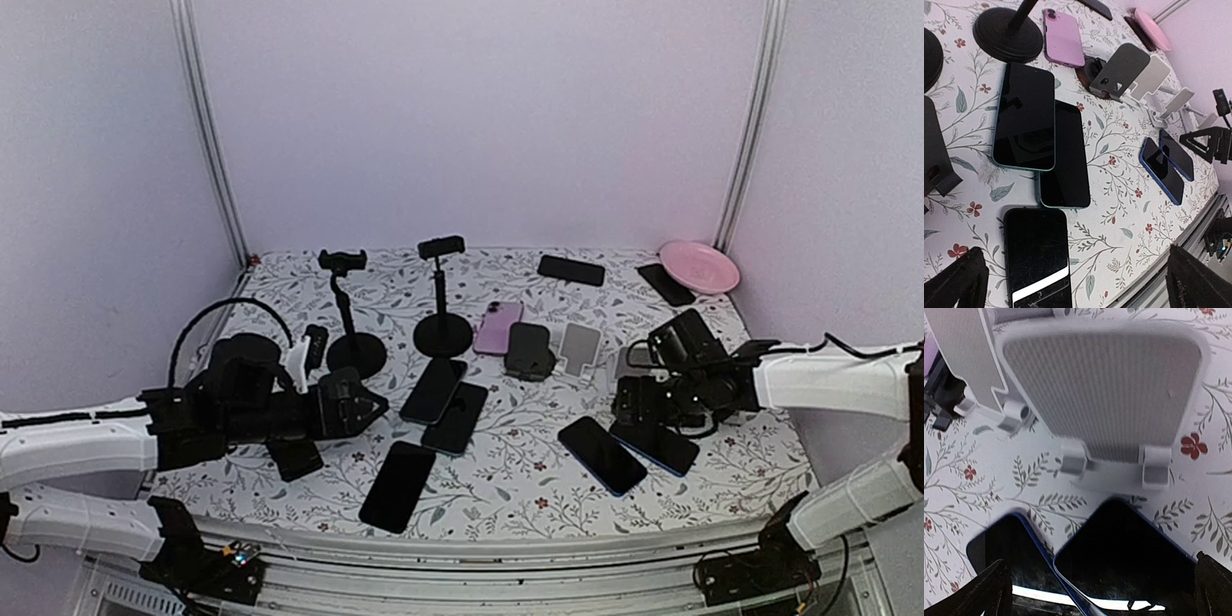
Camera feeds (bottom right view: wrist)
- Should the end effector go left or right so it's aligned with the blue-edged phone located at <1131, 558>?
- right
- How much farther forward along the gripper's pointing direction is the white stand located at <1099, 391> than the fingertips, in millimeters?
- 12 mm
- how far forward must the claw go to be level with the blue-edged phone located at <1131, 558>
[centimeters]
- 2.9 cm
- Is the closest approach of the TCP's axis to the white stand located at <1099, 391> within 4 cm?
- no
